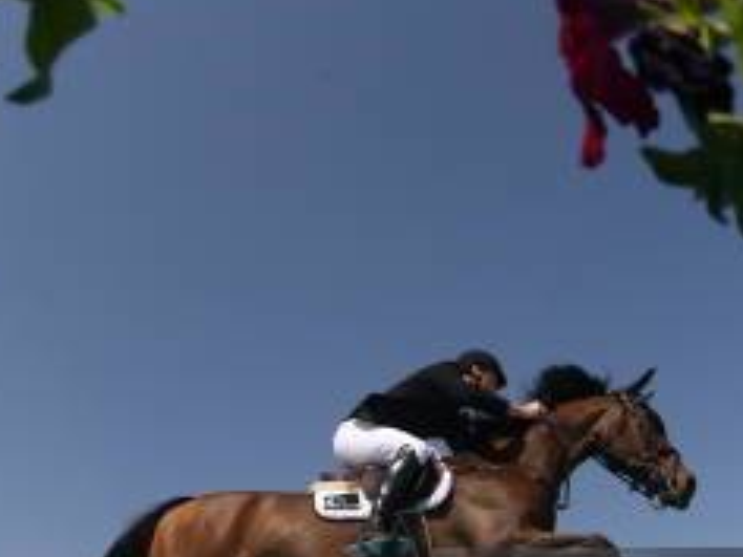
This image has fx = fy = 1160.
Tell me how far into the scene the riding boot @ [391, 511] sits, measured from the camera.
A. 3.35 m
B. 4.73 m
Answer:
B
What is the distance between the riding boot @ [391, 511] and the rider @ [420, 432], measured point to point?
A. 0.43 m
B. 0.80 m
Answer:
A
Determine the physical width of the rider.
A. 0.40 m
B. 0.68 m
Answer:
A
